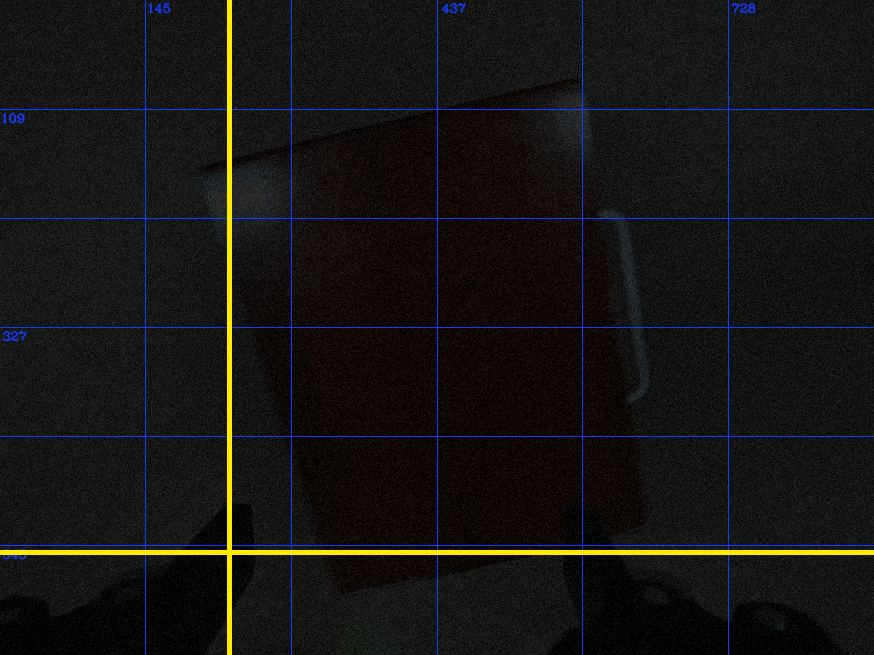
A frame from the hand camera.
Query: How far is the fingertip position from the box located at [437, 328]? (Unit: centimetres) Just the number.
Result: 22.4
